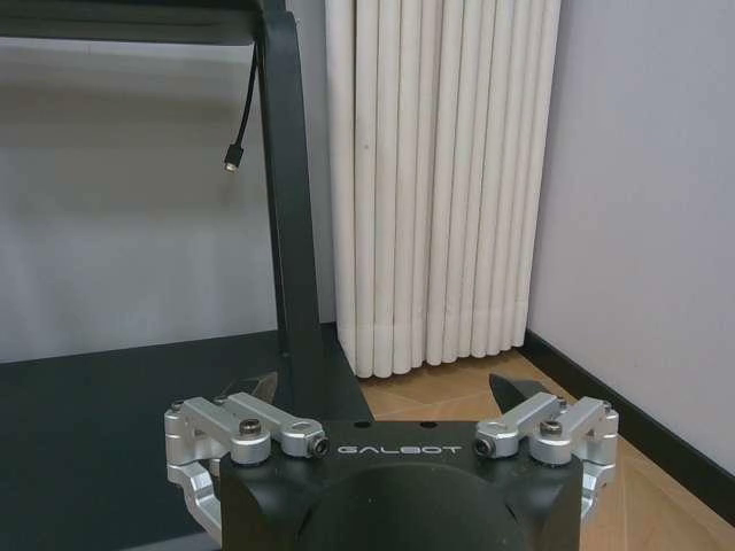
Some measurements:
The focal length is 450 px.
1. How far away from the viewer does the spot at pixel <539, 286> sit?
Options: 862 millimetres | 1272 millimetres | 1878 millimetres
862 millimetres
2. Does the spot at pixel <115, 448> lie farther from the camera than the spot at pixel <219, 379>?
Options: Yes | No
No
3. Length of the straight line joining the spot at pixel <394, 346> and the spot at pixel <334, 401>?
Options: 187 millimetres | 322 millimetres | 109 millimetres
187 millimetres
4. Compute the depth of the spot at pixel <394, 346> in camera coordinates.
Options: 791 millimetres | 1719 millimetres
791 millimetres
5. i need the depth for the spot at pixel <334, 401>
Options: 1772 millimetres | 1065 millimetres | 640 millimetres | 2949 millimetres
640 millimetres
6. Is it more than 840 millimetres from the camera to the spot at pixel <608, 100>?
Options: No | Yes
No
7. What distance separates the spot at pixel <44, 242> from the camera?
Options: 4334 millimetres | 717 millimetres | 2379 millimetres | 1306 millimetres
717 millimetres
